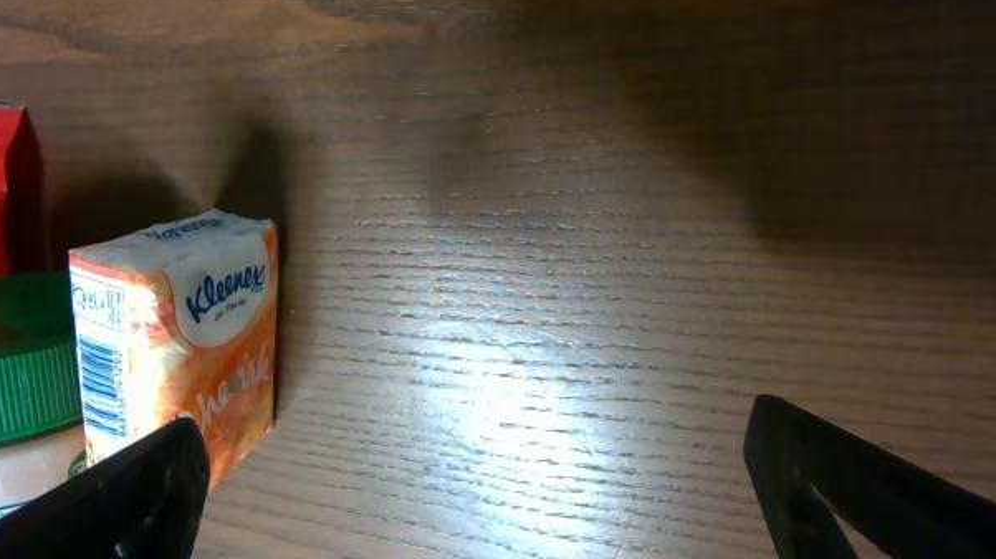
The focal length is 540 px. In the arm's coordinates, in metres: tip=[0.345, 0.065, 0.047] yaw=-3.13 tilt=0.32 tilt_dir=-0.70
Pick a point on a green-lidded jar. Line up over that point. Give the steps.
Green-lidded jar: pixel (9, 392)
Spot straight below the gripper: (514, 337)
Offset right in the image ≈ -0.116 m
Offset up in the image ≈ -0.007 m
Image right, in the arm's axes = (cos(yaw), sin(yaw)) = (cos(-3.13), sin(-3.13)) = (-1.000, -0.012)
Image up, in the arm's axes = (-sin(yaw), cos(yaw)) = (0.012, -1.000)
Move = offset right × image right + offset up × image up = -0.116 × (-1.000, -0.012) + (-0.007) × (0.012, -1.000) = (0.116, 0.008) m
New position = tip + move = (0.345, 0.065) + (0.116, 0.008) = (0.461, 0.073) m
Length of the move = √(0.116² + 0.008²) = 0.116 m
Lined up before the move (within 0.02 m)? 0.116 ≥ 0.02, so no
